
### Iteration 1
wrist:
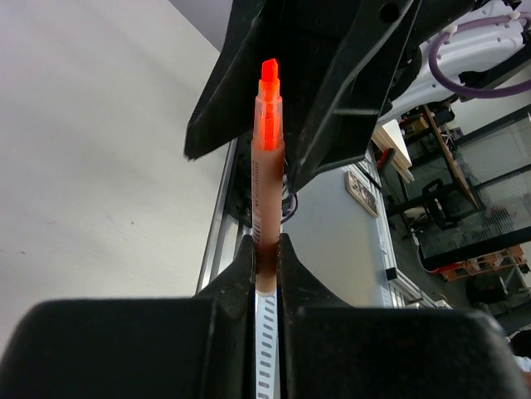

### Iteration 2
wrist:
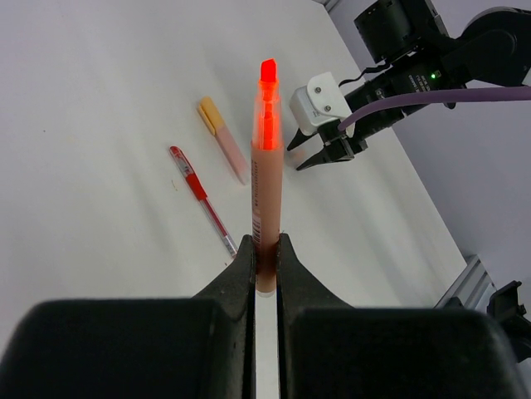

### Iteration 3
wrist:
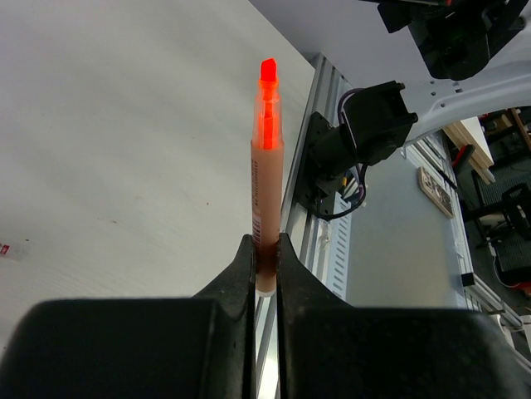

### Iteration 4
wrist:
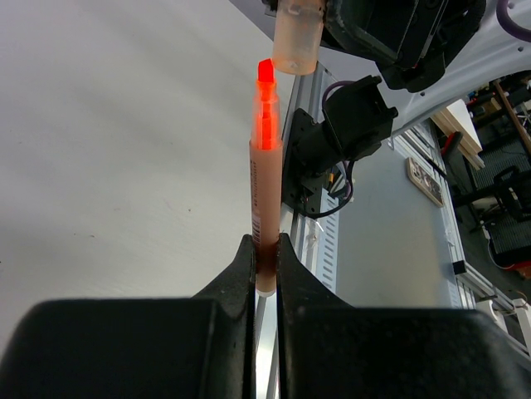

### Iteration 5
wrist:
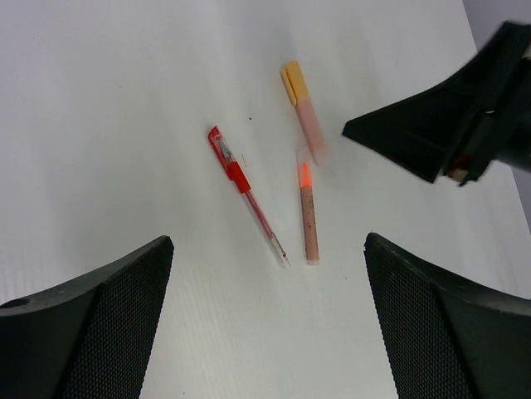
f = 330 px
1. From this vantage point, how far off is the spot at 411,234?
16.7 inches
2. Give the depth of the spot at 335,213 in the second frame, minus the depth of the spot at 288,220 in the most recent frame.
6.3 inches
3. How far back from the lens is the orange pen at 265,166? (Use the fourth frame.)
4.1 inches
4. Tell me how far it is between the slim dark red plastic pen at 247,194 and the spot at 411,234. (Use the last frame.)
9.6 inches
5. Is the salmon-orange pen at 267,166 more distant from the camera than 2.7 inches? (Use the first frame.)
Yes
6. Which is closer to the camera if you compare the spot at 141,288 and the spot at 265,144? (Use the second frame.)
The spot at 265,144
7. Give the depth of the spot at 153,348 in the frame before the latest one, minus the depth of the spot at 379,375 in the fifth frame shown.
-12.6 inches
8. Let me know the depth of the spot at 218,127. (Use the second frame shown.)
15.5 inches
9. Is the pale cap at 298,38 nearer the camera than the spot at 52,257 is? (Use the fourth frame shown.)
Yes
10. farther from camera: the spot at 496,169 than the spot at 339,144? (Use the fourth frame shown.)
Yes
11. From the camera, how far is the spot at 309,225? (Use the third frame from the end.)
17.2 inches
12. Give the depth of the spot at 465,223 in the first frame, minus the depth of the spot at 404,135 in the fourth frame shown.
125.7 inches
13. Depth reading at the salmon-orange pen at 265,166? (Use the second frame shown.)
4.2 inches
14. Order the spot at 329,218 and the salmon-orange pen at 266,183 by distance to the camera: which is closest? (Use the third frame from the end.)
The salmon-orange pen at 266,183
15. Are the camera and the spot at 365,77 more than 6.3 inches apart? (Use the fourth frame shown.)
Yes
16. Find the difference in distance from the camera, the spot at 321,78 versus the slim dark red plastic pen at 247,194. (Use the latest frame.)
3.3 inches
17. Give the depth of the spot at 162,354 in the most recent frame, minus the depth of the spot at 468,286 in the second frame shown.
-16.0 inches
